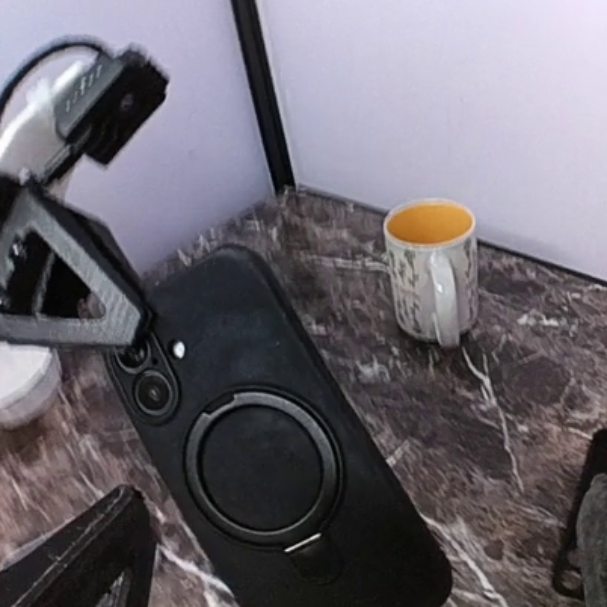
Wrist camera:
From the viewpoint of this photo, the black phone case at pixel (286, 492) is 0.159m away.
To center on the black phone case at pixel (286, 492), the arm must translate left.
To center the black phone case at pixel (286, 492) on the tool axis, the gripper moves 0.027m left and 0.051m down.
